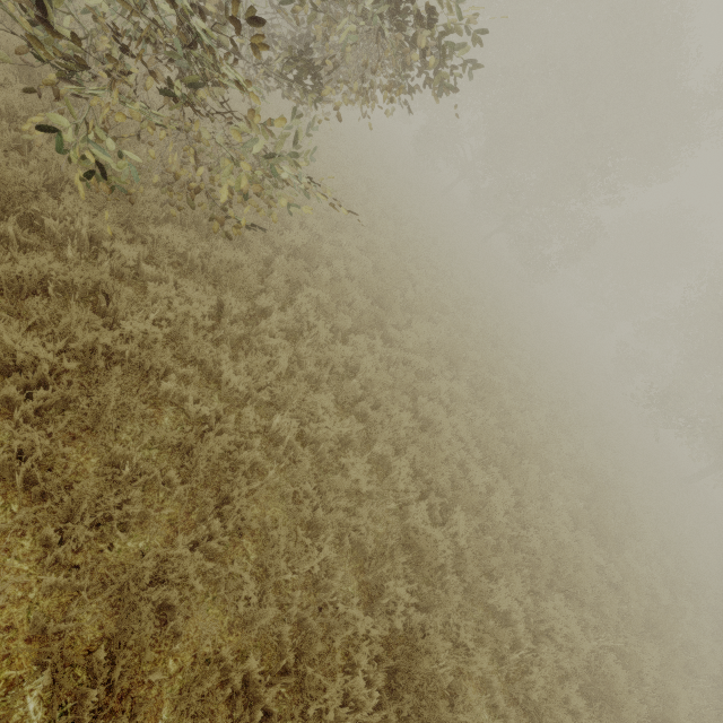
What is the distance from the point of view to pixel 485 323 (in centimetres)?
1529

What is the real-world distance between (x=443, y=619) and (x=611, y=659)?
4.18 metres

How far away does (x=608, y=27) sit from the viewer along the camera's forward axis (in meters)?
19.6

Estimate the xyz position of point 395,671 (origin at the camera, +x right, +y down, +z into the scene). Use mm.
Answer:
(395, 3555, 4145)

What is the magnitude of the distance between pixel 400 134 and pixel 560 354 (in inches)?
1204

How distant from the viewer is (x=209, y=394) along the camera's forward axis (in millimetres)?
4844

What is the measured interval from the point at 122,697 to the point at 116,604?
2.12ft

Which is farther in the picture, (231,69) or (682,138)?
(682,138)

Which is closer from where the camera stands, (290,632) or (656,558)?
(290,632)

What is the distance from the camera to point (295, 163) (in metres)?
5.22

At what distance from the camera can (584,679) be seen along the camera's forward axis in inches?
241

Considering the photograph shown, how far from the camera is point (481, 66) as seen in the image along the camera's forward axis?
500cm

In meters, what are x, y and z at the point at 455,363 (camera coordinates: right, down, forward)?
(2.64, 0.05, 10.13)

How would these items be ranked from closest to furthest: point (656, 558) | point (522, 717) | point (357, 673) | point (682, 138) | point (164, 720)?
point (164, 720) → point (357, 673) → point (522, 717) → point (656, 558) → point (682, 138)

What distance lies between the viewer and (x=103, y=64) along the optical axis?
12.6 ft

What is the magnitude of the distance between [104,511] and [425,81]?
7.59 metres

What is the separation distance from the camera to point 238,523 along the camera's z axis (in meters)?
3.87

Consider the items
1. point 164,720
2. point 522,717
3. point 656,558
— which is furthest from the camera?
point 656,558

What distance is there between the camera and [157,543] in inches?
140

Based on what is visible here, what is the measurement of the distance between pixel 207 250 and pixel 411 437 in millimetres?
5103

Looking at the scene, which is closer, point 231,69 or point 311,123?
point 231,69

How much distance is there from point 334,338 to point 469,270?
1360 centimetres

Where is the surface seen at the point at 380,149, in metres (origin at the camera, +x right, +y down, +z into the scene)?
(1.22, -13.86, 23.66)
